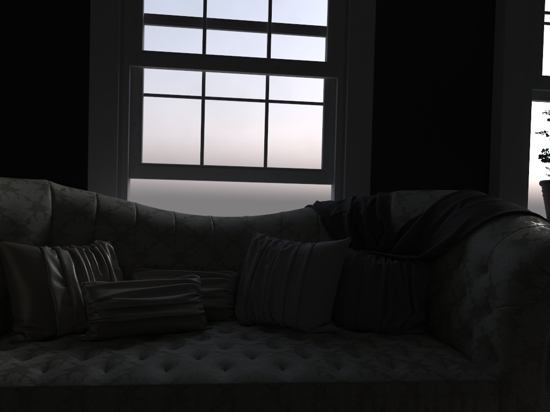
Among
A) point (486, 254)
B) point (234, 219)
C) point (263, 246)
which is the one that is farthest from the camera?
point (234, 219)

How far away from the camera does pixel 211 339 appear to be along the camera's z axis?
2.03 m

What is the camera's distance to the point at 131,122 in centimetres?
310

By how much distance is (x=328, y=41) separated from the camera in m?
3.20

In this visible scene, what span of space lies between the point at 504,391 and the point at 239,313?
1.20 m

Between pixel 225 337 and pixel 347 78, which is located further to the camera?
pixel 347 78

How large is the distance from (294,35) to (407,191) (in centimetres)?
135

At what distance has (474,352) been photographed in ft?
6.25

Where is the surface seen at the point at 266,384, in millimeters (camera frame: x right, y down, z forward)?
(-29, 587, 1647)

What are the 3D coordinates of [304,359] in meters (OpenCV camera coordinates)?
(0.11, 0.55, 1.81)

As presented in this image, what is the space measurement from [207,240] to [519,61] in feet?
8.25

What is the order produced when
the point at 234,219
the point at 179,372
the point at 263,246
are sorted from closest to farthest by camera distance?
the point at 179,372, the point at 263,246, the point at 234,219

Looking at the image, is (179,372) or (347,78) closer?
(179,372)

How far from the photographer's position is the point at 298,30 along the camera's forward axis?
3192mm

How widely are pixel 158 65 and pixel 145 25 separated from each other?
10.9 inches

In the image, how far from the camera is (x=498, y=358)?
1.82m

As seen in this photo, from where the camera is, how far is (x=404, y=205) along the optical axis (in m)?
2.52

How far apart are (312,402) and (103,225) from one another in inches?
56.7

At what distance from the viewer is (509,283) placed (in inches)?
70.0

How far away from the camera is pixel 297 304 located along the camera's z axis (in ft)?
7.15

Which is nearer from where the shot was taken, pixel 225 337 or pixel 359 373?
pixel 359 373

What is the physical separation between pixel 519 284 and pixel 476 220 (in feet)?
1.48

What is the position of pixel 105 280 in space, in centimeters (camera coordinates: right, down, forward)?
(-80, 30, 224)
